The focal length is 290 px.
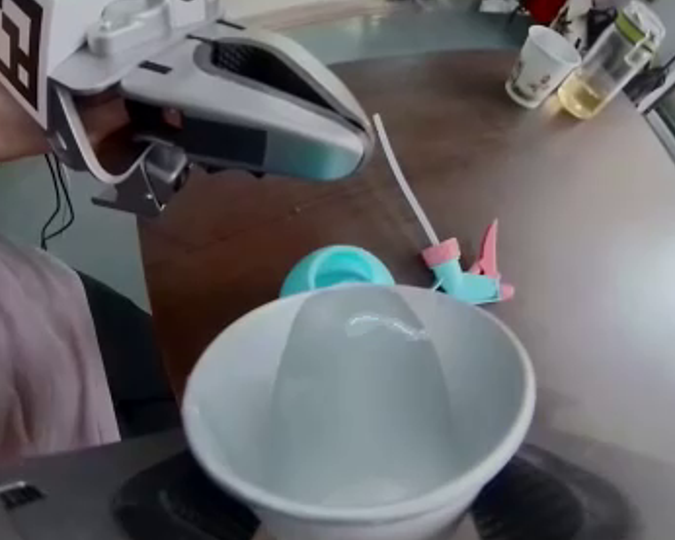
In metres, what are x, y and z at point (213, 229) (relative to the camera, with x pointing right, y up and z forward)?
(-0.116, 0.038, 0.265)

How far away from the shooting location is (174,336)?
23.6 centimetres

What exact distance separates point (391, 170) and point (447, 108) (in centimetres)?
12.6

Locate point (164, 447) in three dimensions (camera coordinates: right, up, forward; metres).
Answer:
(-0.082, -0.081, 0.115)

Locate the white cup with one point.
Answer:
(359, 414)

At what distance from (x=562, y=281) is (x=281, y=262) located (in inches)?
11.15

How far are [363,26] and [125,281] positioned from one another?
1.89m

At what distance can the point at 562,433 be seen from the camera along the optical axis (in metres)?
0.21

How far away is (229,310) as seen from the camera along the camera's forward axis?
9.58 inches

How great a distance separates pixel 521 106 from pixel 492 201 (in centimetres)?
18.0

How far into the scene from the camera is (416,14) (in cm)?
160.1

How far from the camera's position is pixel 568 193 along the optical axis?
28.5cm

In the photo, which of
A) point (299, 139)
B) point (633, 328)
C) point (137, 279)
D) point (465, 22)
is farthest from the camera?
point (465, 22)

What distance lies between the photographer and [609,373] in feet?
0.74

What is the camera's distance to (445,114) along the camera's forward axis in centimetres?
31.1

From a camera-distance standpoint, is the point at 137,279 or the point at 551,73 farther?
the point at 137,279

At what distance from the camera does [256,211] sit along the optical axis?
0.890ft

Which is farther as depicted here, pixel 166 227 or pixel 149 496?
pixel 166 227
